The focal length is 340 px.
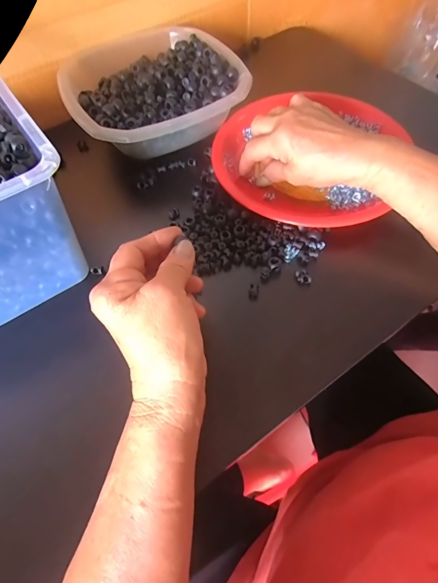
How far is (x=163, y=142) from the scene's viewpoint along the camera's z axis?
395 millimetres

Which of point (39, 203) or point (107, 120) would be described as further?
point (107, 120)

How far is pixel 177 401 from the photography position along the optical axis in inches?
8.21

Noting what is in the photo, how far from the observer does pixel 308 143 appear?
319 mm

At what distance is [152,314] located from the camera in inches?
8.41

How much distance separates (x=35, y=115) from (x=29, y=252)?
0.946ft

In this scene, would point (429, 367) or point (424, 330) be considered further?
point (429, 367)

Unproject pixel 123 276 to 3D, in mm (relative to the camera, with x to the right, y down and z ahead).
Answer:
(-65, -10, 231)

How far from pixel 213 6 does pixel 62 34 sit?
0.763 ft

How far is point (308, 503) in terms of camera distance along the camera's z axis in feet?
1.084

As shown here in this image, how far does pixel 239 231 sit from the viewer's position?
36.4 centimetres

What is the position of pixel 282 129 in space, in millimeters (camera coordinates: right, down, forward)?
(60, -155, 324)

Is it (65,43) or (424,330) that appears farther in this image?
(424,330)

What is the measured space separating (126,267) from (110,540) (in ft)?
0.536

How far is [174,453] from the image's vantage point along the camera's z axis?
0.669 feet

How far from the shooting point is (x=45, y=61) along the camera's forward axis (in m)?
0.433

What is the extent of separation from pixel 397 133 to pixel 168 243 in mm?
326

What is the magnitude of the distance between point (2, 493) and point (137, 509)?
28.3 centimetres

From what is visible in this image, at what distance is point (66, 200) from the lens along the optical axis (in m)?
0.478

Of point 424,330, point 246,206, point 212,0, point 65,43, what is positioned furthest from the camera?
point 424,330

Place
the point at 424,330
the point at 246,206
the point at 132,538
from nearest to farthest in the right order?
1. the point at 132,538
2. the point at 246,206
3. the point at 424,330

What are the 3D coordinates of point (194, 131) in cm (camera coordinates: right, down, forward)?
(-3.0, -19.7, 41.9)

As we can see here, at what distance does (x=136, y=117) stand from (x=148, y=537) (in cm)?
38.7
